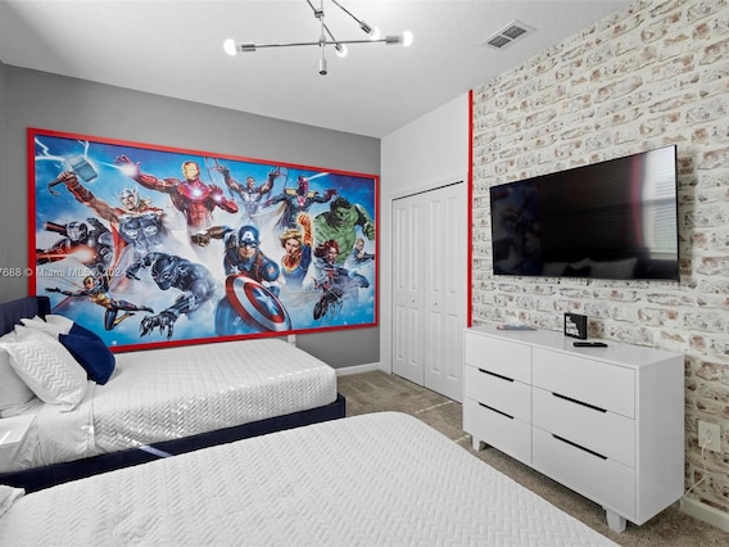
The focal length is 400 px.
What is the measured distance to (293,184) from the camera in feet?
13.4

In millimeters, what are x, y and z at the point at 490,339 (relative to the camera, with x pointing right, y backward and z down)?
(822, -2562, 429)

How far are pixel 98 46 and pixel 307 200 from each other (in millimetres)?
2022

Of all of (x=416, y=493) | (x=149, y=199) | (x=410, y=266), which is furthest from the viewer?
(x=410, y=266)

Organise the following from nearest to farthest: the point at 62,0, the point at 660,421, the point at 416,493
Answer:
the point at 416,493 < the point at 660,421 < the point at 62,0

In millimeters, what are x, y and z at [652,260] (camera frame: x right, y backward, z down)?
(1548, -2098, -72)

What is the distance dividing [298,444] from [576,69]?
277cm

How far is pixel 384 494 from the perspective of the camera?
4.07 ft

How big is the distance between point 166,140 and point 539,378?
3508 millimetres

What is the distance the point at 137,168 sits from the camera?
11.2ft

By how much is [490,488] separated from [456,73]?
9.51 ft

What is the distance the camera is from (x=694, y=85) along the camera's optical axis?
2.00 metres

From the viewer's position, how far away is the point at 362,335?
4588 millimetres

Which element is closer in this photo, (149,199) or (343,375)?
(149,199)

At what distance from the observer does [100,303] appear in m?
3.32

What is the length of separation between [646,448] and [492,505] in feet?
3.74

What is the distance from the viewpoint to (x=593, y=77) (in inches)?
96.9

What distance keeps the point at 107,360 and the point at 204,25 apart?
7.16ft

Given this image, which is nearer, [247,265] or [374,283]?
[247,265]

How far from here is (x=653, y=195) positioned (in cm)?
206

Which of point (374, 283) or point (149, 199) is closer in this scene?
point (149, 199)

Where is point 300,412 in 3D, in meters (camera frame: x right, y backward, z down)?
(-0.41, -2.58, 0.90)

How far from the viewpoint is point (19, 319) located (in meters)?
2.56
